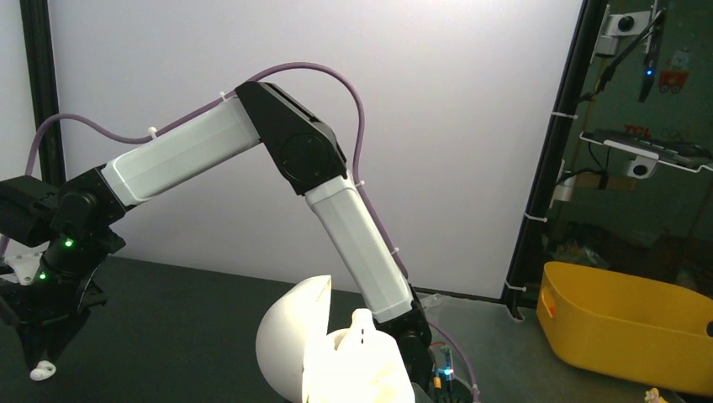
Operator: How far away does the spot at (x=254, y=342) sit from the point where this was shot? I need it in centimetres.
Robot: 58.7 cm
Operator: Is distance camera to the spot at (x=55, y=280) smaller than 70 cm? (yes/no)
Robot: yes
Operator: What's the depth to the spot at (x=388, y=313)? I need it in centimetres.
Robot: 45.1 cm
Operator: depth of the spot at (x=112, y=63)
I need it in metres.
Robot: 0.718 m
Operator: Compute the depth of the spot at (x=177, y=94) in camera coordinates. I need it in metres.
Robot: 0.731 m
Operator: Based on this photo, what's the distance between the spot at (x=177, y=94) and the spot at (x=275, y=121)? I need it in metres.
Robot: 0.488 m
